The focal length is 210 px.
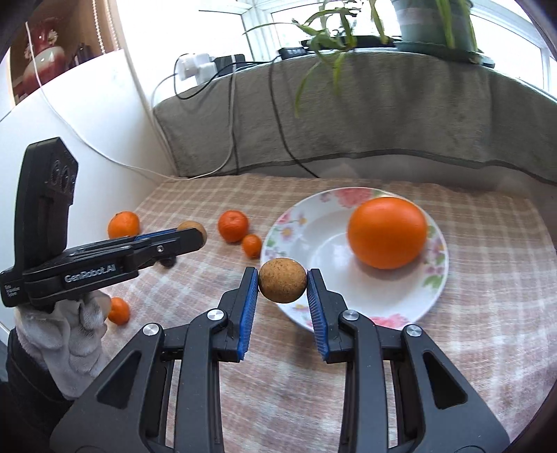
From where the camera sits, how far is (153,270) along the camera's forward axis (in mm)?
271

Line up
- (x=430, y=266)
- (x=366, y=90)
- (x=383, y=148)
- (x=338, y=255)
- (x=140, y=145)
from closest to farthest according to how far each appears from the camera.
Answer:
(x=430, y=266), (x=338, y=255), (x=366, y=90), (x=383, y=148), (x=140, y=145)

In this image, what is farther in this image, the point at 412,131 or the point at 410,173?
the point at 410,173

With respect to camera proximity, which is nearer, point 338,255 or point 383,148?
point 338,255

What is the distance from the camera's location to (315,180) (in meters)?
0.34

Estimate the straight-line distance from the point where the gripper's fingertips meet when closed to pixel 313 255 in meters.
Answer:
0.10

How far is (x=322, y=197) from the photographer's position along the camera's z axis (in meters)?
0.25

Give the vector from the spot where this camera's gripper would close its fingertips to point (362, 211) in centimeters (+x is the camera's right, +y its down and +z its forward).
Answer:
(7.0, -4.4, 4.7)

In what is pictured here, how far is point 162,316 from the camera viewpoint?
20.6 centimetres

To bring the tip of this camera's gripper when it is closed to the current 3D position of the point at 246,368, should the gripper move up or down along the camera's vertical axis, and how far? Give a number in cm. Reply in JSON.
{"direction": "down", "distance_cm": 9.1}

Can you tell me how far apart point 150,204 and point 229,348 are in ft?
1.54

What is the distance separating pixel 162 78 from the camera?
0.41 metres

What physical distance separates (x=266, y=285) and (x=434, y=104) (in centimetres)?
29.7

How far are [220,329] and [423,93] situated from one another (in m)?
0.33

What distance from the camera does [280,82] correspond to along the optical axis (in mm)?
276

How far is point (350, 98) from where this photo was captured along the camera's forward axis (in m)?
0.26

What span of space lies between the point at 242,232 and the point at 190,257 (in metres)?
0.09

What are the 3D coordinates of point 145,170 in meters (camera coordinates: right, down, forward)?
(-0.333, -0.121, 0.444)

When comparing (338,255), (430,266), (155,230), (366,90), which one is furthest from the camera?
(155,230)

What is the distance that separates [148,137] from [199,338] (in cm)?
53.7

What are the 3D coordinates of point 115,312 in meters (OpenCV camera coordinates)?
(-0.208, 0.116, 0.192)

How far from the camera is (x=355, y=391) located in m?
0.04

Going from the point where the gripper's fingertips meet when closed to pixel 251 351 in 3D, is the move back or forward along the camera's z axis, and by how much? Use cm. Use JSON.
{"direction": "forward", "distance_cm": 3.3}

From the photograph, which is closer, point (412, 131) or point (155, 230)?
point (412, 131)

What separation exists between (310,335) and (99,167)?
498 mm

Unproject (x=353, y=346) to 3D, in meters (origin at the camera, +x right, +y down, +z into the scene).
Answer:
(0.026, 0.044, 0.062)

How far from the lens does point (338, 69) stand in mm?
189
